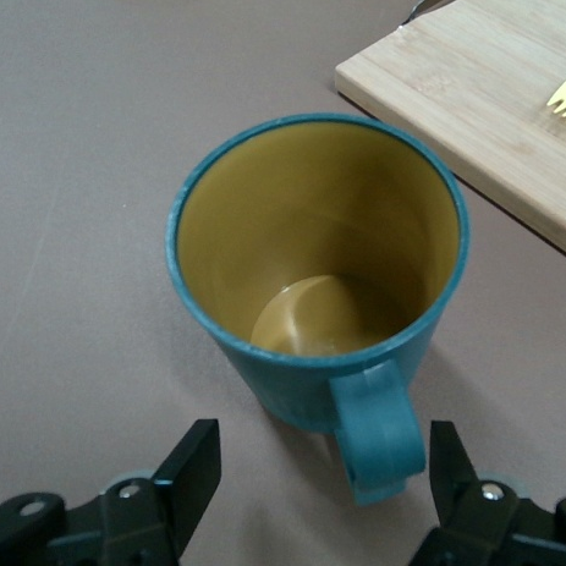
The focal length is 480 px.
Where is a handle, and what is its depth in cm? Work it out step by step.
Pixel: (380, 440)
Edge pixels: (339, 443), (416, 421)
Size in pixels = √((416 - 339)² + (443 - 421)²) = 80 px
Actual size ≈ 2.0 cm
Distance = focal length · actual size / size in pixels = 480 · 2.0 / 80 = 12.0 cm
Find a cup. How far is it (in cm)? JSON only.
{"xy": [318, 241], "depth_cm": 19.9}
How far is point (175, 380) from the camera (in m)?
0.206
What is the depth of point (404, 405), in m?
0.114
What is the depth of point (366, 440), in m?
0.112
